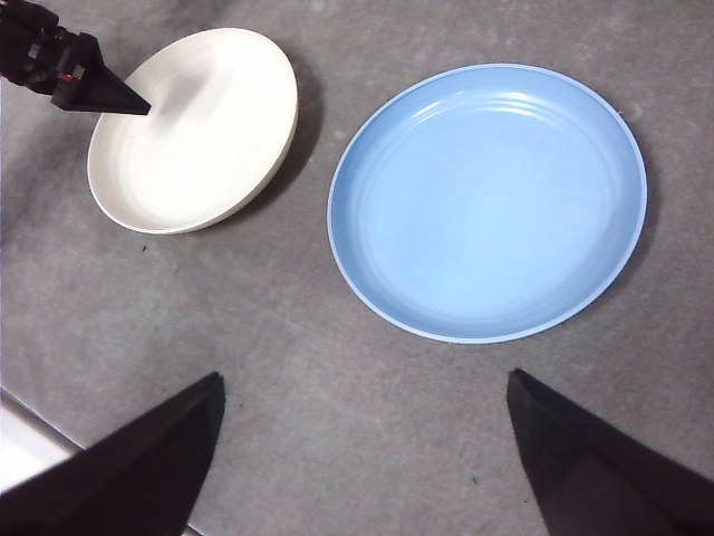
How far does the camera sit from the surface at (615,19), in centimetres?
about 37.1 centimetres
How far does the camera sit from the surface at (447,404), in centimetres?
about 30.9 centimetres
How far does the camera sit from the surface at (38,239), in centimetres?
about 46.6 centimetres
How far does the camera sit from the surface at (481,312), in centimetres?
about 31.6 centimetres
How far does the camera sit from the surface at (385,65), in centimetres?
about 42.0 centimetres
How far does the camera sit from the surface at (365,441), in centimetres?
about 31.5 centimetres
